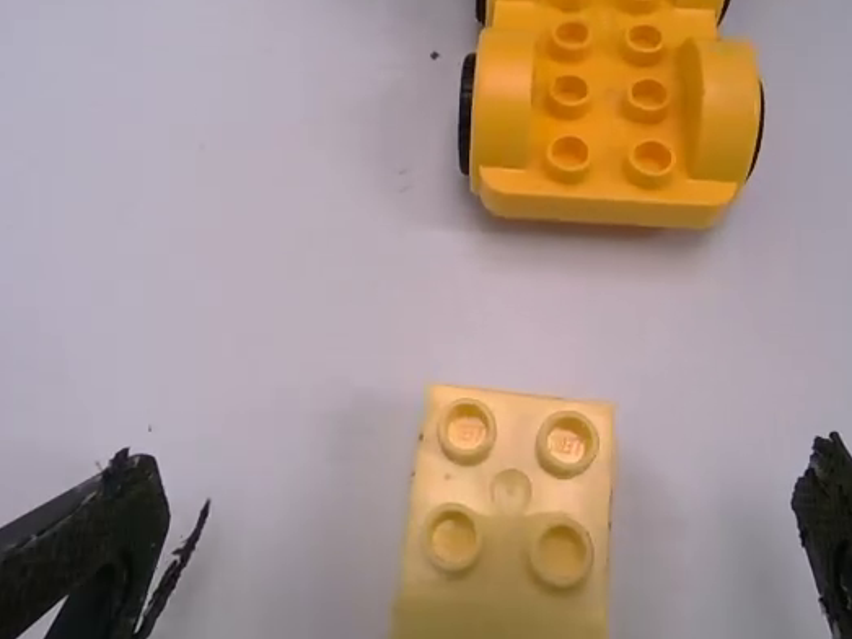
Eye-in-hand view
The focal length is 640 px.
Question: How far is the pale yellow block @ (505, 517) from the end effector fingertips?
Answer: Approx. 0.9 cm.

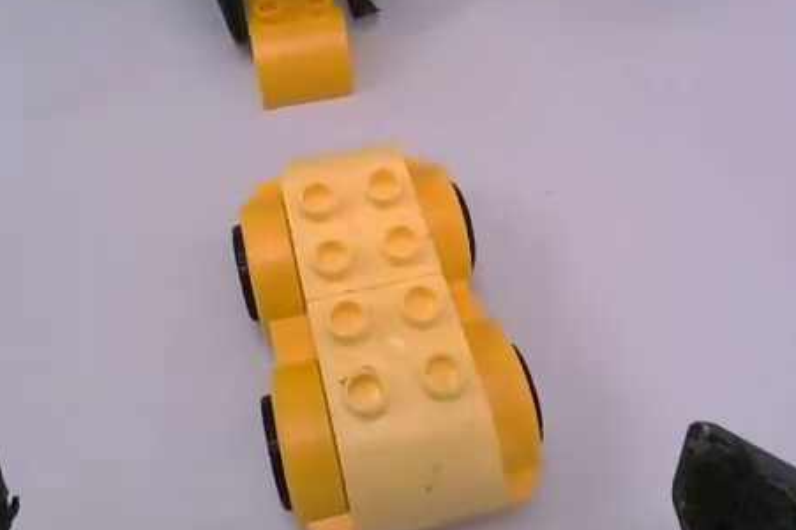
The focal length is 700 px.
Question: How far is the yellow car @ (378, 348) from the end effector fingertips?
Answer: Approx. 5.2 cm.

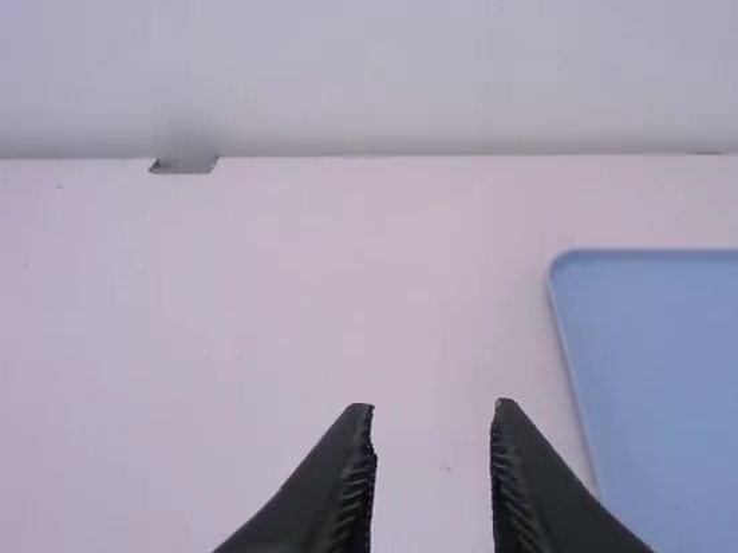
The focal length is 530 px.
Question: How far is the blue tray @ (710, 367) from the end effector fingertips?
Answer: Approx. 33.0 cm.

